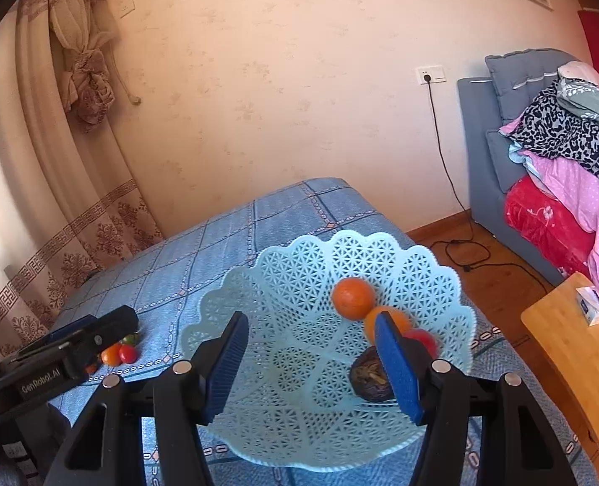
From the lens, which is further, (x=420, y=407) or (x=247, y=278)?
(x=247, y=278)

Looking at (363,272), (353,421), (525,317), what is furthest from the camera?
(525,317)

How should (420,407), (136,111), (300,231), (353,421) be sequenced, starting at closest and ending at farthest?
1. (420,407)
2. (353,421)
3. (300,231)
4. (136,111)

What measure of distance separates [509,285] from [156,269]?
4.488ft

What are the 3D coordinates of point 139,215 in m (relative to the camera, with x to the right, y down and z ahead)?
(-0.777, -0.139, 1.077)

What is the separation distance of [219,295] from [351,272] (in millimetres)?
130

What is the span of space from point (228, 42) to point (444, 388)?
1.259m

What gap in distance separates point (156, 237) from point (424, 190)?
1.431 m

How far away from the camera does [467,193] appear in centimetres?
131.1

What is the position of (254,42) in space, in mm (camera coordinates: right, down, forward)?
(-204, -870, 857)

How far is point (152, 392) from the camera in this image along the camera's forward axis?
64 millimetres

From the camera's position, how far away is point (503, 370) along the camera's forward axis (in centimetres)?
12.8

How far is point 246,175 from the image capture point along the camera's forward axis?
114.6cm

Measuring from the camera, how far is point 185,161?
107.4 cm

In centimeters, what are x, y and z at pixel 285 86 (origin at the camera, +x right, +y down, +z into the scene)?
(-6.9, -68.4, 97.3)

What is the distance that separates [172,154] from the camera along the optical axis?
1046 mm

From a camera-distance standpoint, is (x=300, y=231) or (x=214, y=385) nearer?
(x=214, y=385)

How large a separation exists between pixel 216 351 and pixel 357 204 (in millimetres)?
363

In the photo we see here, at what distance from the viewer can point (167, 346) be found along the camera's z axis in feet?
0.920

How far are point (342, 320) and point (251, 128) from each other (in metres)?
1.035

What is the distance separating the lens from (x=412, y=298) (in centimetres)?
19.9

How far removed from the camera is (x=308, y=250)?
0.266m

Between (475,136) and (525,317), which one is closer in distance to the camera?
(525,317)
